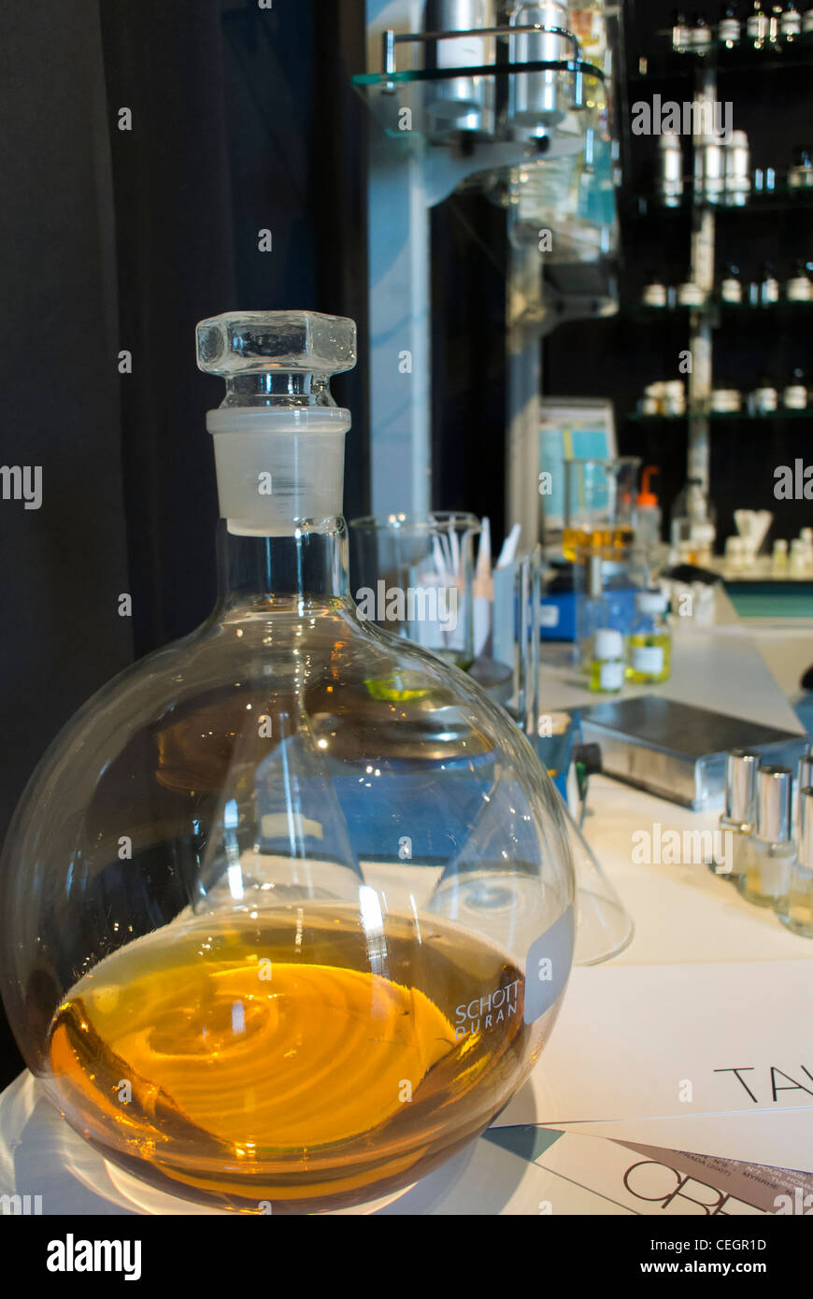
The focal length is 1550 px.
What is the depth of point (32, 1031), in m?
0.508
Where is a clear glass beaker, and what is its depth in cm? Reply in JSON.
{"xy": [419, 578], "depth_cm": 88.8}
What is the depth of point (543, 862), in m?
0.529
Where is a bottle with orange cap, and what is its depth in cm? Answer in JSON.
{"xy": [648, 512], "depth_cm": 160.1}
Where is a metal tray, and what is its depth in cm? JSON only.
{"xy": [678, 747], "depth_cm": 81.7}
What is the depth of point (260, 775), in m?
0.510
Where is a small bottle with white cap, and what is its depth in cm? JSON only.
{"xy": [770, 841], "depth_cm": 68.1}
